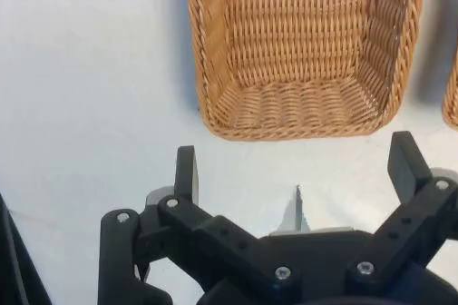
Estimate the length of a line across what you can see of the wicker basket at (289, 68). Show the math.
Physical size ≈ 19.6 cm
Edges: (197, 70), (408, 70)
Size in the image = 408 − 197 = 211 px
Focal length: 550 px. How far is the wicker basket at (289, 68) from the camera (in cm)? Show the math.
Depth = focal length × physical size ÷ size in the image = 550 × 19.6 ÷ 211 = 51.1 cm
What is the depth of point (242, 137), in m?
0.556
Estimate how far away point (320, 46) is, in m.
0.552
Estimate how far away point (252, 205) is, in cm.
72.0
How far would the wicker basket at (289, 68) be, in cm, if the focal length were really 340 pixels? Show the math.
Depth = focal length × physical size ÷ size in the image = 340 × 19.6 ÷ 211 = 31.6 cm
